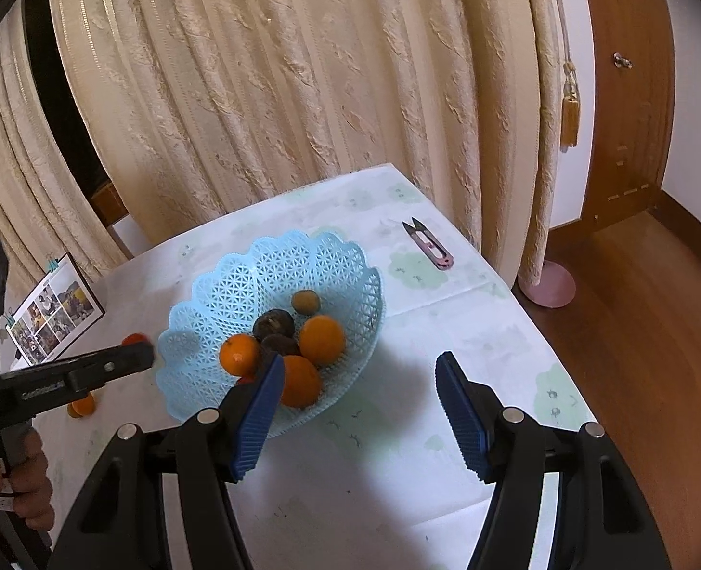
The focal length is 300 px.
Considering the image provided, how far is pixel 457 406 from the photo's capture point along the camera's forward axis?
8.7 centimetres

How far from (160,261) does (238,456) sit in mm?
527

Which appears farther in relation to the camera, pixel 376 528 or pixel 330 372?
pixel 330 372

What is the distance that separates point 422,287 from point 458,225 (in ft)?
2.15

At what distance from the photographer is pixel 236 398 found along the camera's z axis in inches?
3.37

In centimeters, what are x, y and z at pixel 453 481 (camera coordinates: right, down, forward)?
(6.7, 12.9, 15.4)

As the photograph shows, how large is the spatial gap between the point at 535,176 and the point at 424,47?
18.86 inches

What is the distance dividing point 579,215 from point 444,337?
1.36 m

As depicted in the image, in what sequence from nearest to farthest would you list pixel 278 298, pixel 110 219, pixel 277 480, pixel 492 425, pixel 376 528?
pixel 492 425
pixel 376 528
pixel 277 480
pixel 278 298
pixel 110 219

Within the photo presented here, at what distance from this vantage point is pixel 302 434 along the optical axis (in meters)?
0.20

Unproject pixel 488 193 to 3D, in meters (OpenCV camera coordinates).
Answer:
(0.413, -0.273, 0.788)

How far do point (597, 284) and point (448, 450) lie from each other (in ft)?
4.31

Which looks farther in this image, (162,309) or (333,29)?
(333,29)

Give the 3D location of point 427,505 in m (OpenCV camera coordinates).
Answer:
(0.048, 0.141, 0.147)

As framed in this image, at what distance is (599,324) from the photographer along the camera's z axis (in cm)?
86.3

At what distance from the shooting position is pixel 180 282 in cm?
40.2

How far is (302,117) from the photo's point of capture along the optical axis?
54.9cm

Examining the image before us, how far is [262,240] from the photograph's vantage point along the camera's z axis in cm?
30.5

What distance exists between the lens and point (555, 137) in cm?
59.4

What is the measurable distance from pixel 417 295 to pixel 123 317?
0.46m

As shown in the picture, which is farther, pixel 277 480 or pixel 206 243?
pixel 206 243

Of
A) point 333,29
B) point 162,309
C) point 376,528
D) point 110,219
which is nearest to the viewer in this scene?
point 376,528

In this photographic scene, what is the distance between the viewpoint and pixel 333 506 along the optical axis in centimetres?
16.0
